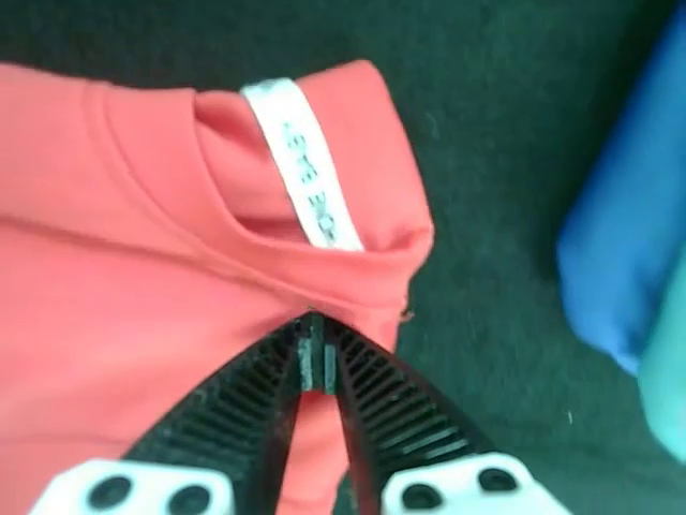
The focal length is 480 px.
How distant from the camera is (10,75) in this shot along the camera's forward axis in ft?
0.37

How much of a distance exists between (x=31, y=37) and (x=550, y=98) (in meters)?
0.12

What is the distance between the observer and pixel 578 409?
0.494 ft

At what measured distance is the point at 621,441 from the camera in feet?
0.51

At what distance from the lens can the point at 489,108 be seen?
0.12 m

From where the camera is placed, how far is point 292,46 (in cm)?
11.5

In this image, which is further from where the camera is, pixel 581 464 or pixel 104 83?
pixel 581 464

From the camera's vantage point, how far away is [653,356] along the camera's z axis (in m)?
0.11

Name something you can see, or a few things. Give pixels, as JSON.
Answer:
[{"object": "shirt", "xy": [129, 279]}]

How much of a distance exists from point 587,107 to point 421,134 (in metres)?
0.04

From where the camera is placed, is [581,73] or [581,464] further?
[581,464]

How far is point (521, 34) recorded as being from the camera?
0.378 feet

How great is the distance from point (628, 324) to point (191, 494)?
0.338 feet

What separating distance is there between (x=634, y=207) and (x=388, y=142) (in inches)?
2.32

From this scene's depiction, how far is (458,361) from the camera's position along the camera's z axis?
14.4 centimetres

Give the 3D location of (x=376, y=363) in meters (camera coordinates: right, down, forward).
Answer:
(0.005, 0.024, 0.109)

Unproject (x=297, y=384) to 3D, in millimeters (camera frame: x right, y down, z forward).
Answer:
(-14, 30, 115)

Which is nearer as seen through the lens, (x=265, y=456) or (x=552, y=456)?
(x=265, y=456)
